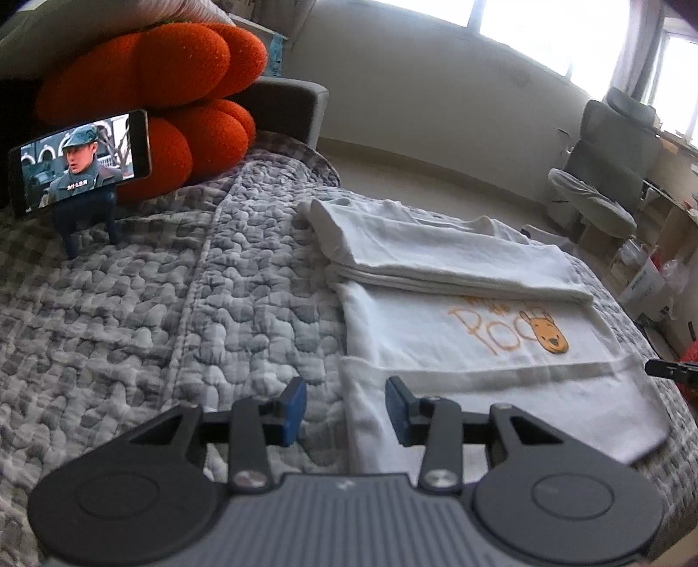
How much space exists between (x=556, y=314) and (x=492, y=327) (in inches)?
4.46

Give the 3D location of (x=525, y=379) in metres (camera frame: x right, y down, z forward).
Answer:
(0.140, 0.056, 0.221)

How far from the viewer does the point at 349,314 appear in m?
0.223

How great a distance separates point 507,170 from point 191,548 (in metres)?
2.448

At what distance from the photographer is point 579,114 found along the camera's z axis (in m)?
1.582

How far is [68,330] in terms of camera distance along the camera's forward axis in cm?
18.6

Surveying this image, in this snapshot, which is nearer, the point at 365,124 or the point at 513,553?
the point at 513,553

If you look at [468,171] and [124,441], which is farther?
[468,171]

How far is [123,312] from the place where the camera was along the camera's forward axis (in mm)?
212

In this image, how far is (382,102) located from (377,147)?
0.312 meters

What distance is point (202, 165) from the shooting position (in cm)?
36.1

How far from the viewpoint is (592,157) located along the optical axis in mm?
1205

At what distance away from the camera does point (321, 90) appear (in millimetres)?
553

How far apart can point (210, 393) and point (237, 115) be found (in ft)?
1.430

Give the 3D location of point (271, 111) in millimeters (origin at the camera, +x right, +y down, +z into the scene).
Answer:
(-137, -368, 523)

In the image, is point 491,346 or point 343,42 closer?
point 491,346

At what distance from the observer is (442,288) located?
0.283 metres

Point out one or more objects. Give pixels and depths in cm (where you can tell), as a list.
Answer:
- white T-shirt [458, 349]: 23.7 cm
- grey quilted bed [175, 305]: 22.7 cm
- phone [81, 159]
